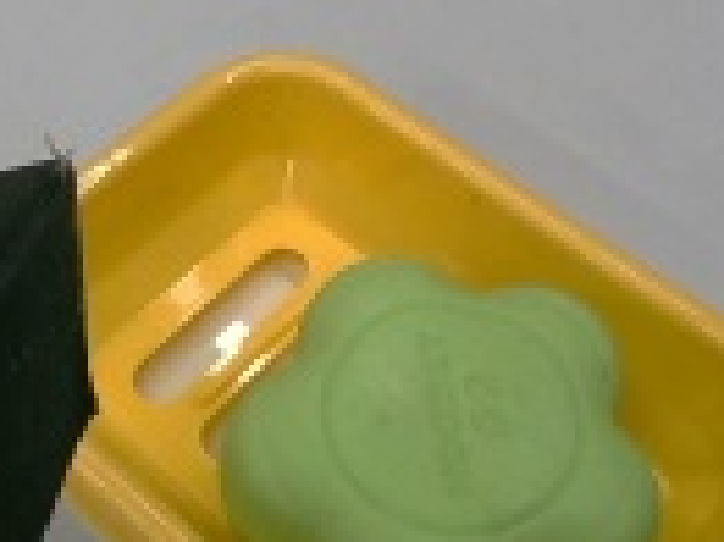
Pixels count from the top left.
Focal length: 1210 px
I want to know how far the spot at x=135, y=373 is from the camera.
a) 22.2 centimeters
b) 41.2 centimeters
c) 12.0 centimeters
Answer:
a
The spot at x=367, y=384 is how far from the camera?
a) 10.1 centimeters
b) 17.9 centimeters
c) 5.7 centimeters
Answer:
b
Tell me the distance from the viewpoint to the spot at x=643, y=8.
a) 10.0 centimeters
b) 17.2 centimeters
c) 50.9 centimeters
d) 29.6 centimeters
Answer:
d
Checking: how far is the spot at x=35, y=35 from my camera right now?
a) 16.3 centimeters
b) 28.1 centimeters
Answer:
b
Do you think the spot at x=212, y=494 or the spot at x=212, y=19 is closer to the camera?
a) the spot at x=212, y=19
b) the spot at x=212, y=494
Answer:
b
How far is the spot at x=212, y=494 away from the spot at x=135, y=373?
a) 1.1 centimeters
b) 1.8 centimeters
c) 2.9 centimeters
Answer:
c
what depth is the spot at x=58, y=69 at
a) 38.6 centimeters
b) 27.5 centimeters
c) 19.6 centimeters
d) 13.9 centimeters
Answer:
b
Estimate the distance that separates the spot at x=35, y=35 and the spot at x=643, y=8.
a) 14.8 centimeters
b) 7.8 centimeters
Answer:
a
